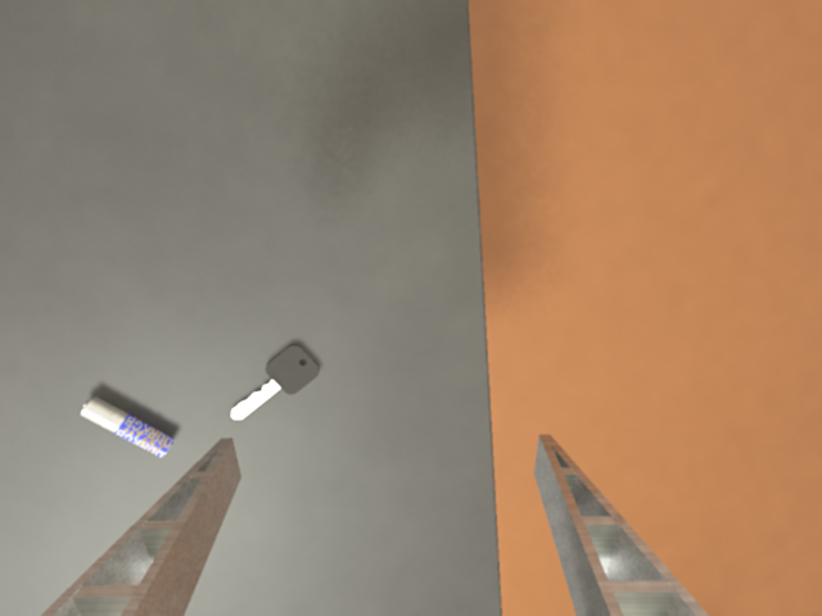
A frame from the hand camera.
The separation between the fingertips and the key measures twelve centimetres.
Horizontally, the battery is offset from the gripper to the left.
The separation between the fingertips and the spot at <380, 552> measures eighteen centimetres.
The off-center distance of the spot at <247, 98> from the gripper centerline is seven centimetres left.
